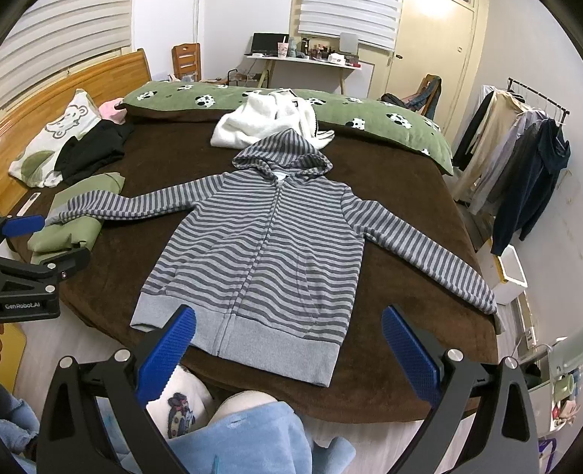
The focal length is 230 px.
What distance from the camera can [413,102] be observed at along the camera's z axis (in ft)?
5.361

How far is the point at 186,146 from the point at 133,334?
0.761m

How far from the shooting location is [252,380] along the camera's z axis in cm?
31.5

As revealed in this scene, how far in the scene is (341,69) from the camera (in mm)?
1794

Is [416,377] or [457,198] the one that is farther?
[457,198]

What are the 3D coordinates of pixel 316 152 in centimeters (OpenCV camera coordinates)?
(8.8, -29.5, 77.5)

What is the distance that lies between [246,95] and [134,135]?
0.613 metres

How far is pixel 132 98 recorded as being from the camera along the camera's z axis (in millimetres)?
912

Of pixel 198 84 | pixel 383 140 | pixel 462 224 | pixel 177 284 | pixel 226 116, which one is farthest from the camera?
pixel 198 84

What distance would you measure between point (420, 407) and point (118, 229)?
79.3cm

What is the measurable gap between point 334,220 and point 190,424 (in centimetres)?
54.6

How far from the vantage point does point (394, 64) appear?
167.7 centimetres

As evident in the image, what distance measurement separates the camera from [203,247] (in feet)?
1.558

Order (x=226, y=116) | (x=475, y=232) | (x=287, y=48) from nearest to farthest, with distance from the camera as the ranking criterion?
(x=226, y=116) < (x=475, y=232) < (x=287, y=48)

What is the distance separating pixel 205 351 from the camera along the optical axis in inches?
13.10

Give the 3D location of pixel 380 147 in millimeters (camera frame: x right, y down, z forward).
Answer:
(396, -397, 933)

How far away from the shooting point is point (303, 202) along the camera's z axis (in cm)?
61.6

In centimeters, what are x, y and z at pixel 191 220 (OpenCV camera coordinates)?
(-24.2, -4.0, 52.7)

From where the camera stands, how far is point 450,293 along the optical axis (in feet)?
1.468

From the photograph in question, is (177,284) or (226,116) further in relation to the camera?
(226,116)

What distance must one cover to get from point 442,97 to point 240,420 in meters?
2.826

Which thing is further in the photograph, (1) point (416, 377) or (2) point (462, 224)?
(2) point (462, 224)

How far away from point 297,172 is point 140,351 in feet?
2.295
